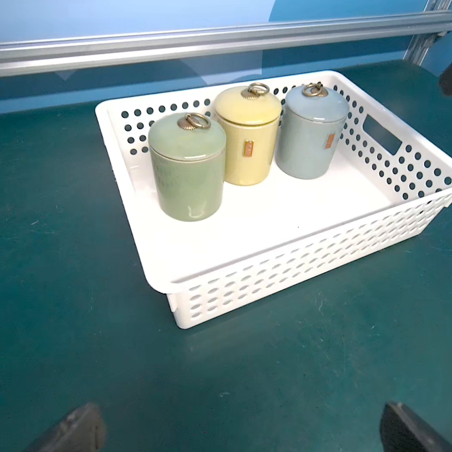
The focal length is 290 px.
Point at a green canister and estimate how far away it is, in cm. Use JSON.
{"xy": [185, 136], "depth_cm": 27.9}
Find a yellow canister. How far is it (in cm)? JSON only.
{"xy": [246, 107], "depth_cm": 31.8}
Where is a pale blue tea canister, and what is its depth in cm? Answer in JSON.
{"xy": [315, 107], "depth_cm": 34.1}
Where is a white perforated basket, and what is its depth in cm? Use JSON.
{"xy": [289, 228], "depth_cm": 33.6}
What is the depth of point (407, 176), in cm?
36.1
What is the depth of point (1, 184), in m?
0.342
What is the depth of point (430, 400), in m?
0.243
